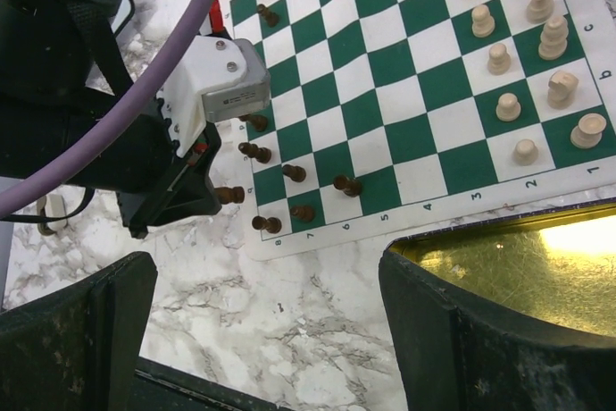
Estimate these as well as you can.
If I wanted my jaws lined up with the board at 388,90, how far would I slide sideways? Use metres. Answer: Right by 0.105 metres
What's the approach-axis offset to the shallow rectangular gold metal tin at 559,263 from the fingertips? Use metres. Answer: 0.062 metres
What is the fingertip distance to the dark brown pawn at 270,224? Use metres. Answer: 0.236 metres
The shallow rectangular gold metal tin on the left side of the tool? Answer yes or no. Answer: No
how much further forward from the jaw tips to the board
Use metres. Answer: 0.226 metres
